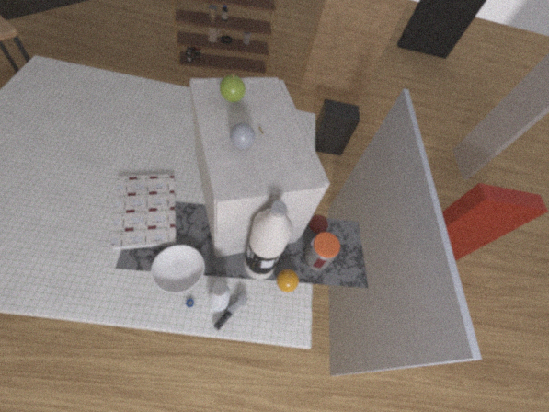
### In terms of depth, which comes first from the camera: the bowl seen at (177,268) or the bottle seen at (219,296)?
The bottle is the nearer one.

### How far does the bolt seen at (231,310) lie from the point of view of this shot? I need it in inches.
28.3 inches.

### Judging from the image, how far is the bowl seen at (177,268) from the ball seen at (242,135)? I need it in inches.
That's roughly 15.9 inches.

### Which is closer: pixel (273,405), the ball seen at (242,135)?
The ball seen at (242,135) is closer.

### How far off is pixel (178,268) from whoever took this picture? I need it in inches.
About 30.4 inches.

